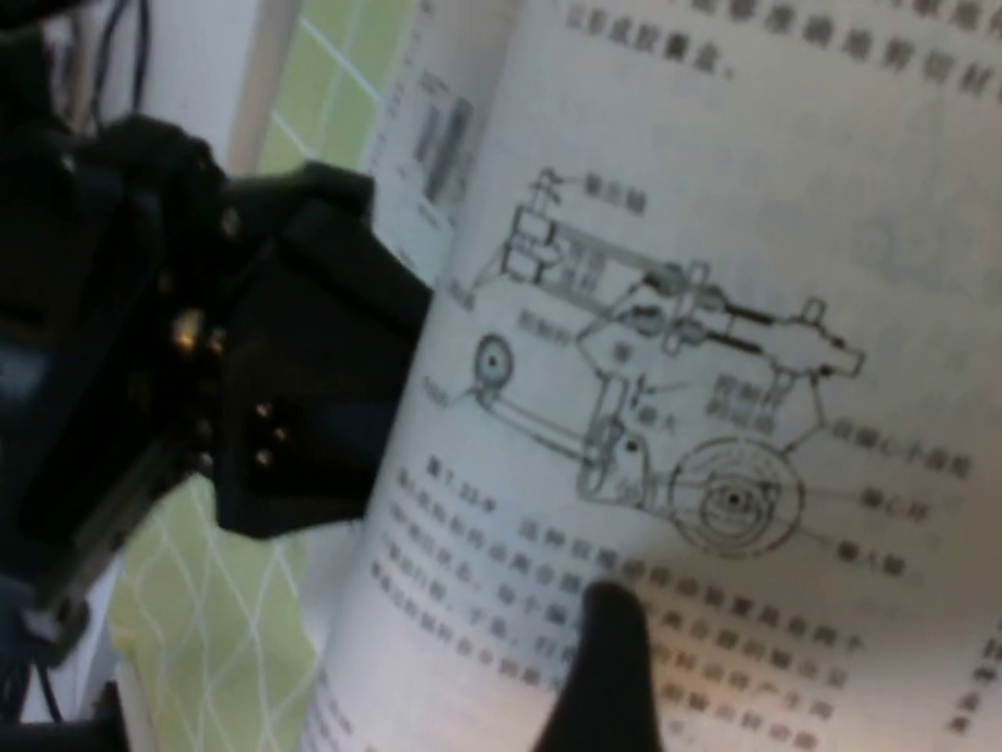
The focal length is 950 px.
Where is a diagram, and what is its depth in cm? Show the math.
Position in the image: (728, 489)
Edge pixels: (589, 502), (705, 261)
Size in pixels = sqrt((705 - 589)^2 + (502 - 261)^2) = 267 px
Real size ≈ 3.2 cm
Distance from the camera = focal length * real size / size in pixels = 950 * 3.2 / 267 = 11.4 cm
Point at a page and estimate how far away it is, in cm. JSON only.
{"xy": [705, 383], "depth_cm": 10.9}
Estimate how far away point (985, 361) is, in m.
0.101
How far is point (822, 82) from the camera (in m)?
0.100
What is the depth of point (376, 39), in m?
0.385
